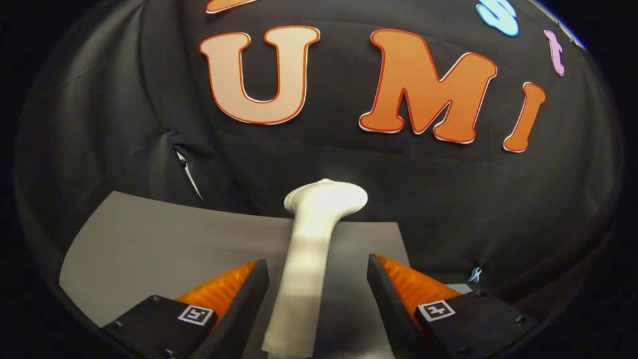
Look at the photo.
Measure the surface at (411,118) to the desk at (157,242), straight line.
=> ~643 mm
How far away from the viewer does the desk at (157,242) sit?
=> ~227 mm
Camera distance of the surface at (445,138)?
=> ~525 mm
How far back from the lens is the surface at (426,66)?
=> ~418 mm
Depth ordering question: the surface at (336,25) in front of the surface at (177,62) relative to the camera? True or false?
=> true
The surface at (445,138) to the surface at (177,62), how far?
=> ~947 mm
